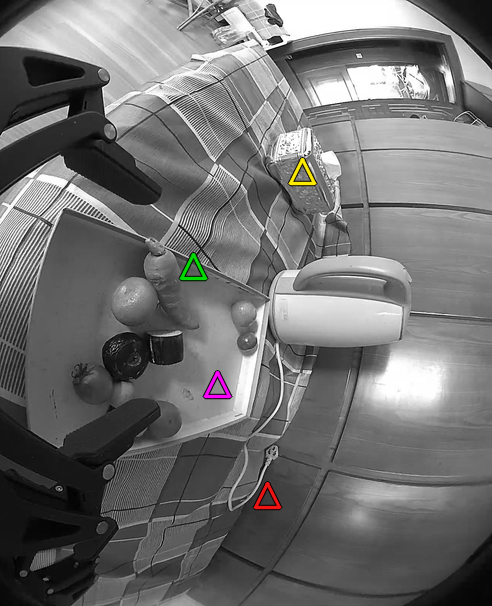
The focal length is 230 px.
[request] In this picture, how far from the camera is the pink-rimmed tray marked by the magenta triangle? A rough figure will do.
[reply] 302 mm
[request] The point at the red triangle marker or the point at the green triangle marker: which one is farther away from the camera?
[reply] the point at the red triangle marker
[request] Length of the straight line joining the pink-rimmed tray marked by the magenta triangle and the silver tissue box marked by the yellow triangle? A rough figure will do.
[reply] 401 mm
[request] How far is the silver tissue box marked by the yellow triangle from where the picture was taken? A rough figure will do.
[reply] 378 mm
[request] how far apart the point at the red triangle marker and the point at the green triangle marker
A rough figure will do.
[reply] 569 mm
